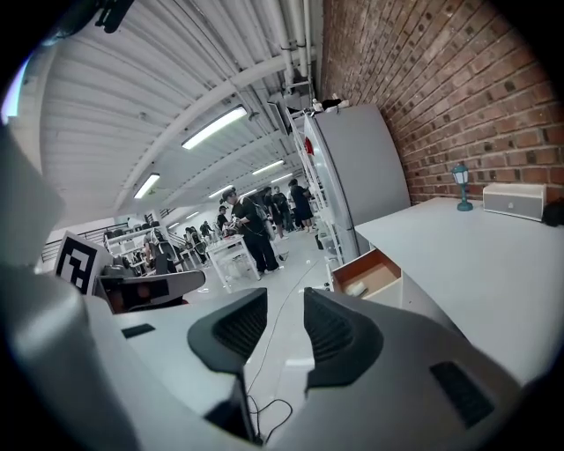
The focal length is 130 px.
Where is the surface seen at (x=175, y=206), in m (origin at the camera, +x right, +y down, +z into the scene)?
(-3.910, -0.618, 3.954)

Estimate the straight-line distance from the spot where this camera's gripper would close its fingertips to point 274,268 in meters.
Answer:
2.240

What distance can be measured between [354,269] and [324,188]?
0.756 meters

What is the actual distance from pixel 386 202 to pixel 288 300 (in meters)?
1.349

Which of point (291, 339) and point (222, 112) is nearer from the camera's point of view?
point (291, 339)

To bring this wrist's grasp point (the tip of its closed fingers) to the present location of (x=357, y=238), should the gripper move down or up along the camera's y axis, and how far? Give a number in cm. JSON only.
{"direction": "down", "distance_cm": 4.8}

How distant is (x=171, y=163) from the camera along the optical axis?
8.099ft

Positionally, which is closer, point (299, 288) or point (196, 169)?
point (299, 288)

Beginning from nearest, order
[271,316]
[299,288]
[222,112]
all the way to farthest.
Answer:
[271,316] → [299,288] → [222,112]

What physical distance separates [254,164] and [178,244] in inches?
150.14

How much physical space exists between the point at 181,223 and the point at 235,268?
3190mm

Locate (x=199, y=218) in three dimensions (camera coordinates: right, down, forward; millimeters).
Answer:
(-2938, -199, 4106)

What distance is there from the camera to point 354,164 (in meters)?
0.772

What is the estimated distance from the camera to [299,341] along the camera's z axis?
832mm

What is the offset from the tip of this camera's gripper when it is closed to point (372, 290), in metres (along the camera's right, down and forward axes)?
(0.420, 0.262, 0.420)

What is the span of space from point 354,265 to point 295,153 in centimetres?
426.6

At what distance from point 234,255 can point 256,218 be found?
701 mm

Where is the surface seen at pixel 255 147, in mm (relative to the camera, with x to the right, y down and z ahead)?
(-811, -2062, 3258)

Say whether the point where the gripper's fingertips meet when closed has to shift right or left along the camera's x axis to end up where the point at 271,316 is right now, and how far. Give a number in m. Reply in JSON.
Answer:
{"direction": "left", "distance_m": 0.130}

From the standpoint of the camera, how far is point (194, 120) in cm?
168.1

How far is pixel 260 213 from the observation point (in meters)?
2.096

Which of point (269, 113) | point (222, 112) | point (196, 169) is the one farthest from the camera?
point (196, 169)

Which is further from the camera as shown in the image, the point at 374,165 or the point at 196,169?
the point at 196,169

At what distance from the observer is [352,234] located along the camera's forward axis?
85.3cm

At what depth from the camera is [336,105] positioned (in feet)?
2.372

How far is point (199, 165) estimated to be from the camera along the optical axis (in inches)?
126.03

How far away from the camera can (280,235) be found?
3.973 meters
